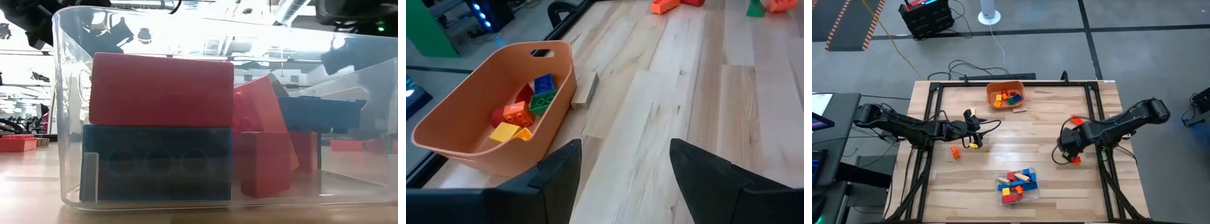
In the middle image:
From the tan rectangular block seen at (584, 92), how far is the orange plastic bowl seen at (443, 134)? 19.7 cm
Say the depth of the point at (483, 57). 246.3 cm
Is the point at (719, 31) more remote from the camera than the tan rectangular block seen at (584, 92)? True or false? True
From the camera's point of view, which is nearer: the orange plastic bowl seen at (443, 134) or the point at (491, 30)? The orange plastic bowl seen at (443, 134)
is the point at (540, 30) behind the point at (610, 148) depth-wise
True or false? True
